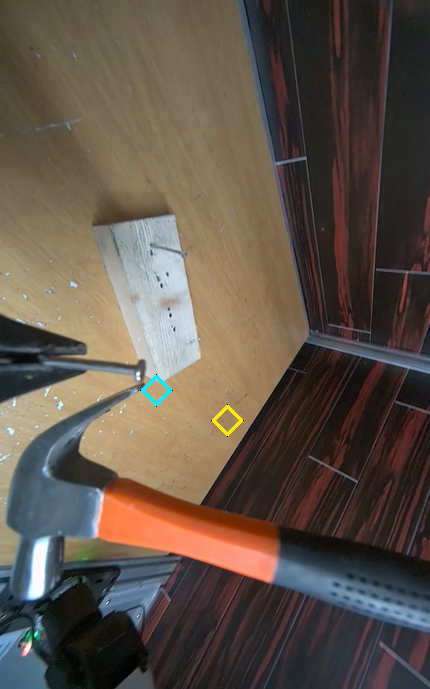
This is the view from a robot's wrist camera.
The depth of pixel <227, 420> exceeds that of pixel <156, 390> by 18 cm.
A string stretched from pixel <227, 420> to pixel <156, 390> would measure 24 cm.
